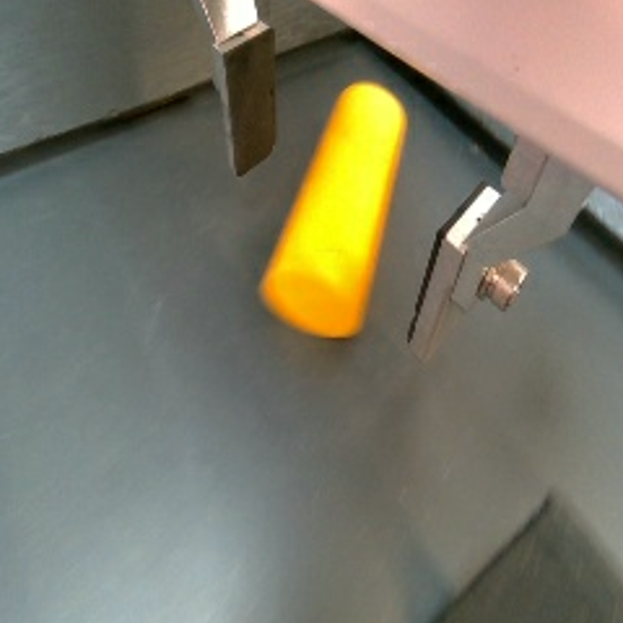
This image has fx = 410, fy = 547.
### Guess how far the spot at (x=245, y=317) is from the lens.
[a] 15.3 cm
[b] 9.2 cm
a

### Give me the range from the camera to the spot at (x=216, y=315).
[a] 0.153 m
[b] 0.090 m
a

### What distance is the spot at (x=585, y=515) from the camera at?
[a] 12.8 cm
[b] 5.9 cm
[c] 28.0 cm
a

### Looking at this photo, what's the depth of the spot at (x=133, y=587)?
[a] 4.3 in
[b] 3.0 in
a

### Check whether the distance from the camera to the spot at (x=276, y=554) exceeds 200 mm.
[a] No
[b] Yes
a

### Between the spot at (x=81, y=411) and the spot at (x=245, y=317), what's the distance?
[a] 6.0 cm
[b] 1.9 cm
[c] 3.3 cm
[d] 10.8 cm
a

